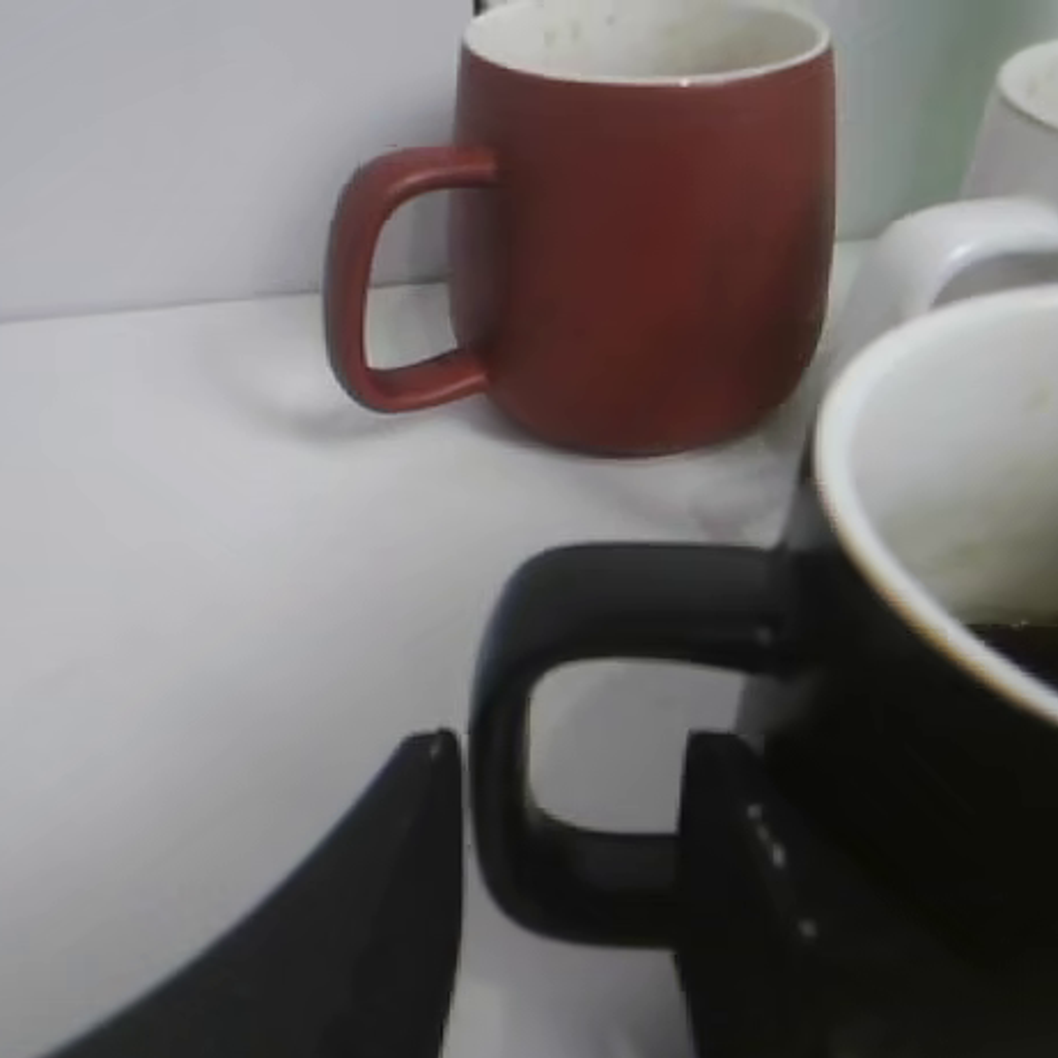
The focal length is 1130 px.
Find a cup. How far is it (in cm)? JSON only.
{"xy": [639, 170], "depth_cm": 21.4}
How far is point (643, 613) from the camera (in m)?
0.109
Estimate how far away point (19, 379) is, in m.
0.285
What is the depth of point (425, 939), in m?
0.092
